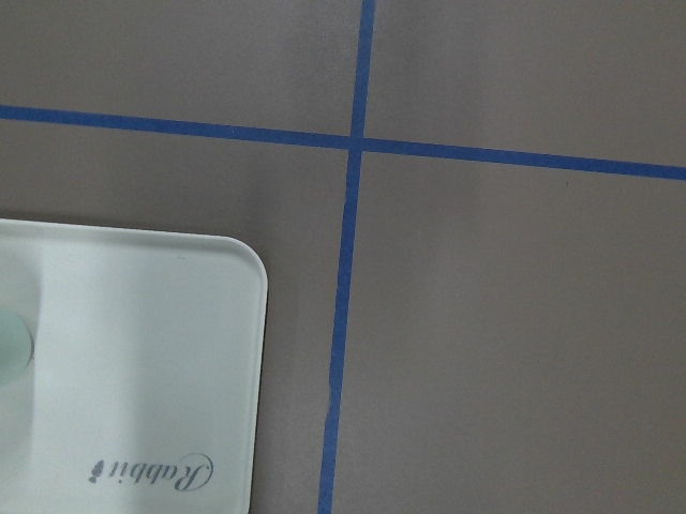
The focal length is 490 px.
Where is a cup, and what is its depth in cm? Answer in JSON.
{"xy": [11, 348], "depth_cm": 35.8}
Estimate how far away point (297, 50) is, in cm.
37.3
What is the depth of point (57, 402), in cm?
35.8
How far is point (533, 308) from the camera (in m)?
0.374
